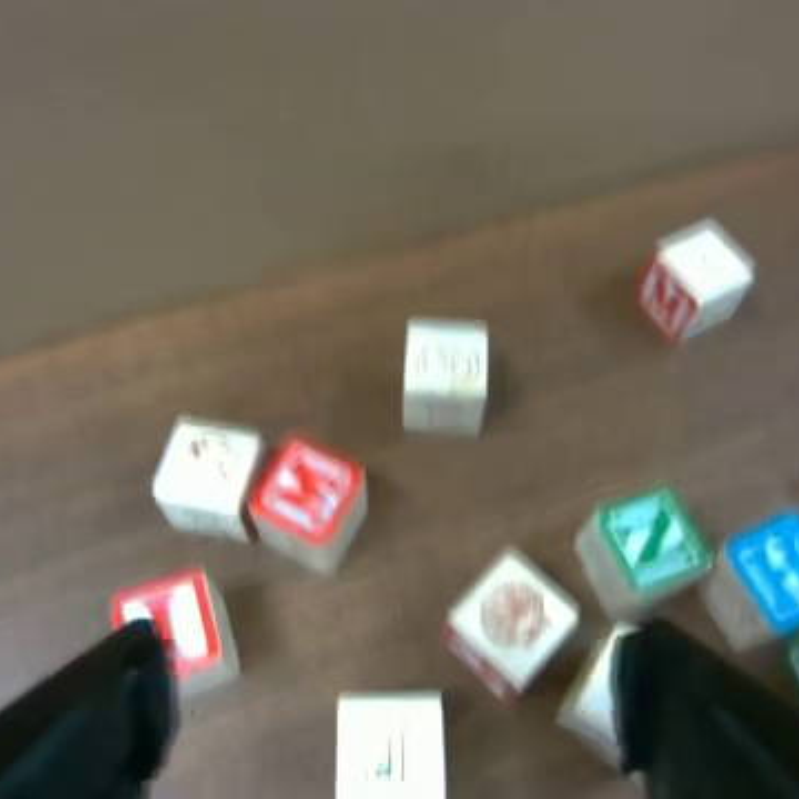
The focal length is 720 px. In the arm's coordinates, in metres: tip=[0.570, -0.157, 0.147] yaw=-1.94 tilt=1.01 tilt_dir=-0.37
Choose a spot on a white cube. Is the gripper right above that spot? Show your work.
White cube: at (393, 744)
Spot straight below the gripper: (401, 754)
Gap right in the picture ≈ -0.002 m
Gap up in the picture ≈ 0.002 m
Picture right, in the arm's axes = (cos(yaw), sin(yaw)) = (cos(-1.94), sin(-1.94)) = (-0.361, -0.933)
Picture up, in the arm's axes = (-sin(yaw), cos(yaw)) = (0.933, -0.361)
Move = gap right * picture right + gap up * picture up = -0.002 * (-0.361, -0.933) + 0.002 * (0.933, -0.361) = (0.003, 0.001) m
New position = tip + move = (0.570, -0.157) + (0.003, 0.001) = (0.573, -0.156) m
Length of the move = sqrt(0.003^2 + 0.001^2) = 0.003 m
Lined up (within 0.02 m)? 0.003 < 0.02, so yes
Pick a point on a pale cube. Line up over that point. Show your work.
Pale cube: at (207, 476)
Spot straight below the gripper: (401, 754)
Gap right in the picture ≈ -0.066 m
Gap up in the picture ≈ 0.084 m
Picture right, in the arm's axes = (cos(yaw), sin(yaw)) = (cos(-1.94), sin(-1.94)) = (-0.361, -0.933)
Picture up, in the arm's axes = (-sin(yaw), cos(yaw)) = (0.933, -0.361)
Move = gap right * picture right + gap up * picture up = -0.066 * (-0.361, -0.933) + 0.084 * (0.933, -0.361) = (0.102, 0.031) m
New position = tip + move = (0.570, -0.157) + (0.102, 0.031) = (0.672, -0.126) m
Length of the move = sqrt(0.102^2 + 0.031^2) = 0.107 m
Lined up before the move (within 0.02 m)? 0.107 >= 0.02, so no
